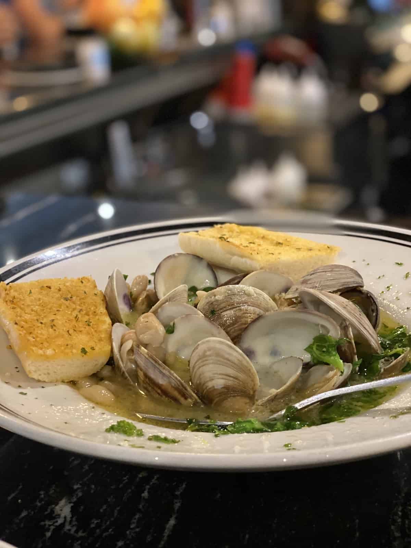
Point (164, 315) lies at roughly 55.7cm from the camera.
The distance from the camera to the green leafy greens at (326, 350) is 52.3cm.
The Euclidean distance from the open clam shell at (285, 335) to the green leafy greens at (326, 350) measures 2.8cm.
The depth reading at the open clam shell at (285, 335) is 53.9cm.
